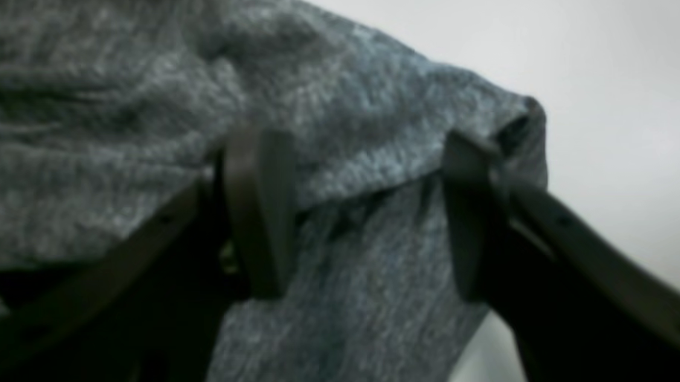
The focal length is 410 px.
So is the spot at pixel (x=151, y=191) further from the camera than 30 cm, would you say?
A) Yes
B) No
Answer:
B
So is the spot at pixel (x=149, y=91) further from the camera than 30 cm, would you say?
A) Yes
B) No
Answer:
B
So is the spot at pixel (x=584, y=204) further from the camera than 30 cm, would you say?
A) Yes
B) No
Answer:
B
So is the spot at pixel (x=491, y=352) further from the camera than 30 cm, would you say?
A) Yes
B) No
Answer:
B
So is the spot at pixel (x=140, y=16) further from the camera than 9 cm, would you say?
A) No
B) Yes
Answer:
B
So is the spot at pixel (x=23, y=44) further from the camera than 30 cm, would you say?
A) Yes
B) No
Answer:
B
